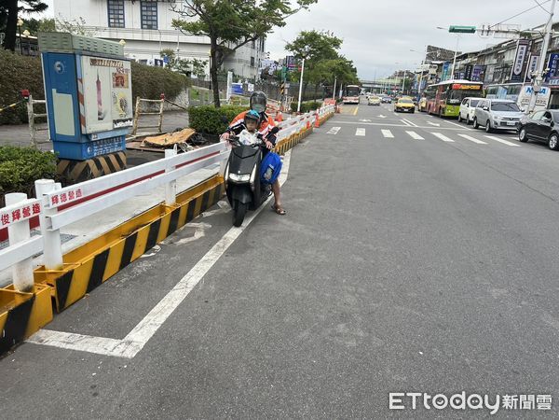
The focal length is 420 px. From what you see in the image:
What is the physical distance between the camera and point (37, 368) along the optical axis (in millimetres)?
2734

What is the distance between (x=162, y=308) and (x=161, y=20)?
61354 mm

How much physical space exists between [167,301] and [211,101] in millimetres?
25041

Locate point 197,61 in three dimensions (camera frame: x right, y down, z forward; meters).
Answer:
(-10.44, -18.81, 53.59)

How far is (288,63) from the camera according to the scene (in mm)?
45812

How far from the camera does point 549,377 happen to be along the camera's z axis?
9.43 feet

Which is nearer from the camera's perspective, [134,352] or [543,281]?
[134,352]

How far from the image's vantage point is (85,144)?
6.68m

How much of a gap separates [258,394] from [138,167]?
2916mm

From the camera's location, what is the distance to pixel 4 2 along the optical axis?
80.7 feet

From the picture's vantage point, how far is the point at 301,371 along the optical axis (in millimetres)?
2809

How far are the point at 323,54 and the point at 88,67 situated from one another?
1537 inches

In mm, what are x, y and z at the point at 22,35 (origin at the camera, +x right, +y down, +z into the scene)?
(-28004, -18957, 46188)

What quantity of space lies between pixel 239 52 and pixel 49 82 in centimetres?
6021

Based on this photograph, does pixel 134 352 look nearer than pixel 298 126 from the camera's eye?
Yes

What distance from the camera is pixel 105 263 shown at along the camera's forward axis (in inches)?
154

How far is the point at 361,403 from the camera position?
8.39ft

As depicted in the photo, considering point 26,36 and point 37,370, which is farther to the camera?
point 26,36

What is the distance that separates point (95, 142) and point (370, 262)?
16.1 feet

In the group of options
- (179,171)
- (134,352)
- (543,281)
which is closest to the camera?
(134,352)

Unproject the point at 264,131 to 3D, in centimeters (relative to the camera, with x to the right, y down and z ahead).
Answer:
(-21, -110, 591)

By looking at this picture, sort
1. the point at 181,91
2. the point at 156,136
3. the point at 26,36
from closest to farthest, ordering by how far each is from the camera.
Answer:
the point at 156,136
the point at 181,91
the point at 26,36

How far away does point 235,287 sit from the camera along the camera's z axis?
393cm
